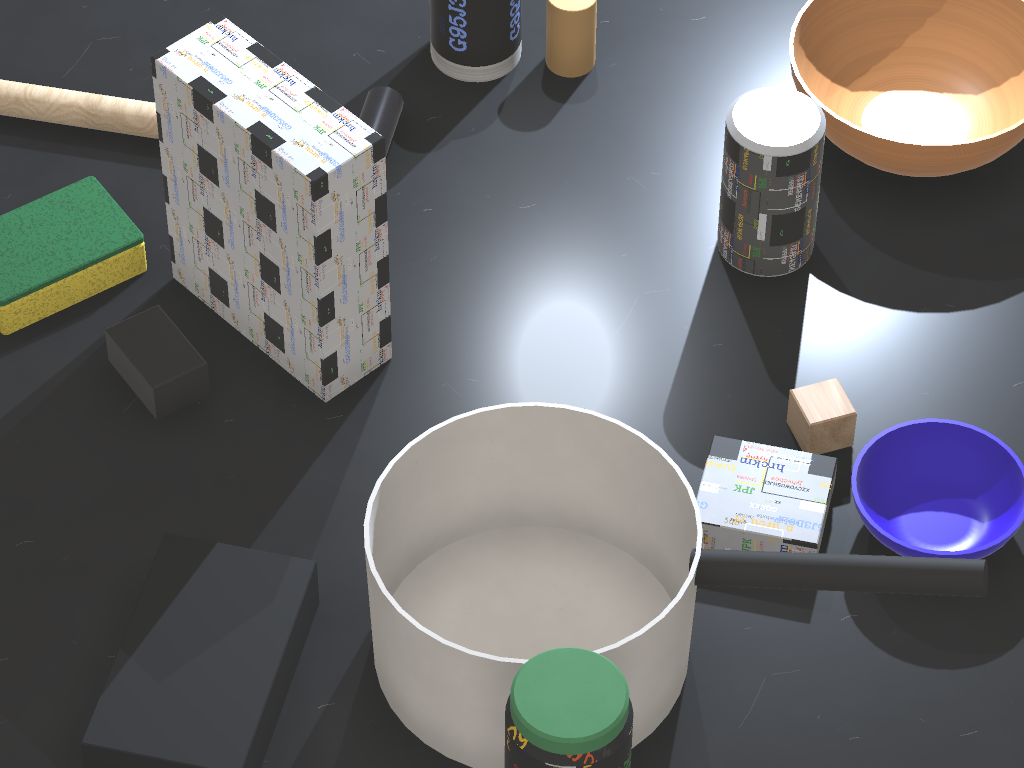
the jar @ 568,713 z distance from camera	1.82 meters
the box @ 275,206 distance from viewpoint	2.07 meters
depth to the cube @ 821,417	2.11 meters
